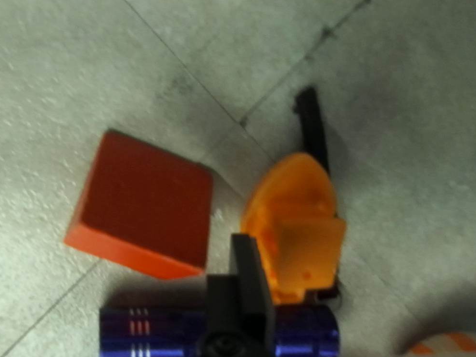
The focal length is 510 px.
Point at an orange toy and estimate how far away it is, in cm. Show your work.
Location: (297, 236)
Endpoints: (269, 170), (324, 290)
Apparent span = sqrt((324 - 269)**2 + (290 - 170)**2) = 132 px
Physical span ~ 4.1 cm
Distance = focal length * physical span / apparent span = 510 * 4.1 / 132 = 15.8 cm
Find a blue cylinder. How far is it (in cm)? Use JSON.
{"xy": [149, 345], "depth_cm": 17.5}
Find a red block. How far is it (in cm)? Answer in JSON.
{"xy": [139, 201], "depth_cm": 15.5}
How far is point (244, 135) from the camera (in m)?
0.176
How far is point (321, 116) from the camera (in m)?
0.178
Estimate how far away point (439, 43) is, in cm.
17.4
